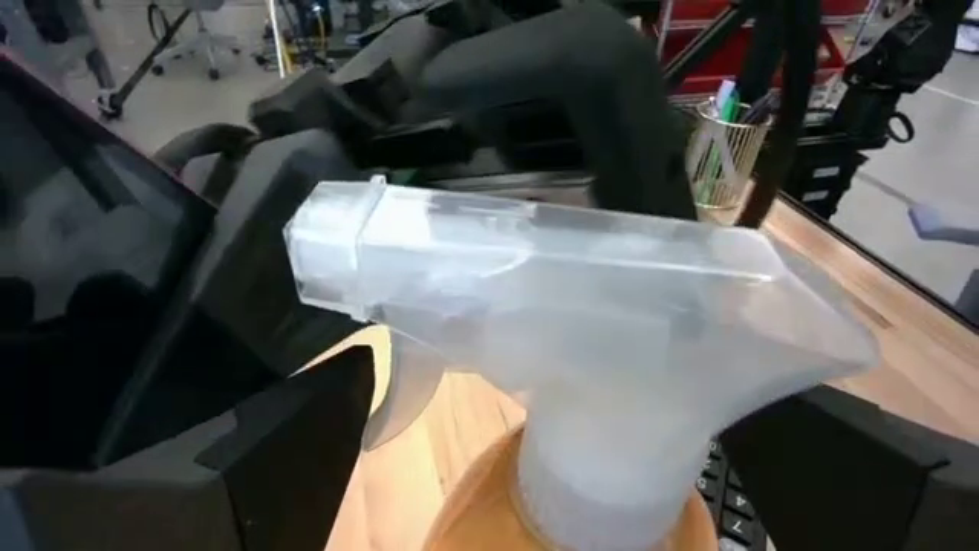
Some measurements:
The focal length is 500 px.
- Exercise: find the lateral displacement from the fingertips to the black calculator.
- right: 12.2 cm
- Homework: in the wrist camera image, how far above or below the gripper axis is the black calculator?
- down: 16.3 cm
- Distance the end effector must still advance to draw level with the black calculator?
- 12.1 cm
